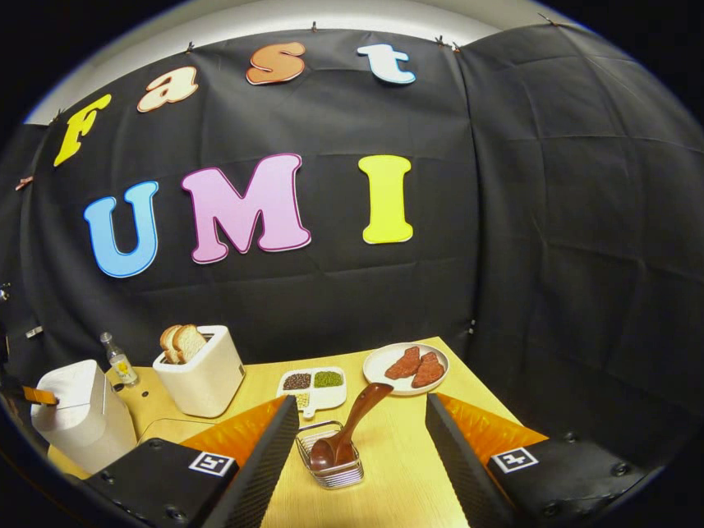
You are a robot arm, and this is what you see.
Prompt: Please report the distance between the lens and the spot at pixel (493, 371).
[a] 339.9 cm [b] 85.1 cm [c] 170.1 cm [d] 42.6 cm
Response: b

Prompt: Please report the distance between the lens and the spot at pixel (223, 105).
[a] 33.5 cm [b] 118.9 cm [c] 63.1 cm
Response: c

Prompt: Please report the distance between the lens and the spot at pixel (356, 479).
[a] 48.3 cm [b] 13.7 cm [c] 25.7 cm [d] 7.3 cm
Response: c

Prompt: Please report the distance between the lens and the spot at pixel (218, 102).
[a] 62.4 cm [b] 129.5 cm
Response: a

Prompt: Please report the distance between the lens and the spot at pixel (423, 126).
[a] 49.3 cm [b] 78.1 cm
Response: b

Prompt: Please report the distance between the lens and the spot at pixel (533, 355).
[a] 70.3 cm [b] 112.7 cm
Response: a

